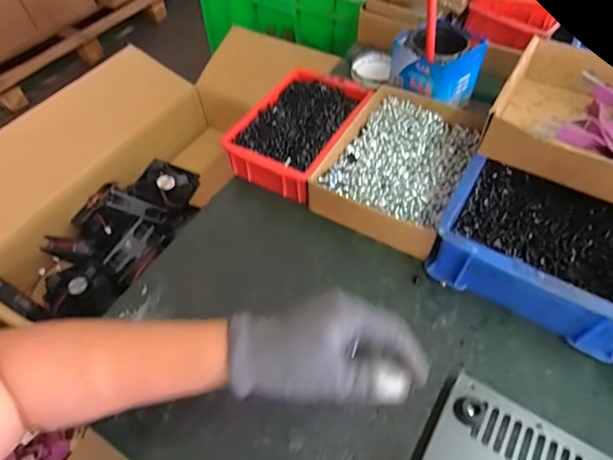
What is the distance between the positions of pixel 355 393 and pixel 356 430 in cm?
12.1

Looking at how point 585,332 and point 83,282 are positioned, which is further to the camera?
point 83,282

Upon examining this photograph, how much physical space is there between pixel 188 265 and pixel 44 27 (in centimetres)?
216.6

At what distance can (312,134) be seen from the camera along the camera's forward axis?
515 mm

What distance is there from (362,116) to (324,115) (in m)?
0.052

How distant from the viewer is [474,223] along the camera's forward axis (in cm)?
43.7

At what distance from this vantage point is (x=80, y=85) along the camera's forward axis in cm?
78.8

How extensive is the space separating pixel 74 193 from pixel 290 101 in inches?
16.57

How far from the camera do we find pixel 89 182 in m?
0.725

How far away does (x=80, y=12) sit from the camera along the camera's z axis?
204.8 centimetres

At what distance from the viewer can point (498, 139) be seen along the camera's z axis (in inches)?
16.75

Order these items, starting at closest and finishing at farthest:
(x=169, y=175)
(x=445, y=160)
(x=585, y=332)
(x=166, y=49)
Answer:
(x=585, y=332), (x=445, y=160), (x=169, y=175), (x=166, y=49)

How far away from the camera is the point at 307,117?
1.768 feet

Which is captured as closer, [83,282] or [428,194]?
[428,194]

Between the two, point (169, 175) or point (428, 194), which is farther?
point (169, 175)

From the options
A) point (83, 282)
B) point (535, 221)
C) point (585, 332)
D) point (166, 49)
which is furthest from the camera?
point (166, 49)

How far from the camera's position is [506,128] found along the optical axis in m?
0.410

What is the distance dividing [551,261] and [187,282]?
390mm

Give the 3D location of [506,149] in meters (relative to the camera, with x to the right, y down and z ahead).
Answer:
(0.211, -0.085, 0.428)

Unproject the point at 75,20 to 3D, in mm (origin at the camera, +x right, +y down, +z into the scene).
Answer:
(-1170, -1061, 2053)

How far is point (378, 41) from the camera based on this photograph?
742mm

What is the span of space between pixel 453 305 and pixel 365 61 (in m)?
0.460

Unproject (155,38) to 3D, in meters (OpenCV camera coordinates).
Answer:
(-0.741, -0.940, 1.994)
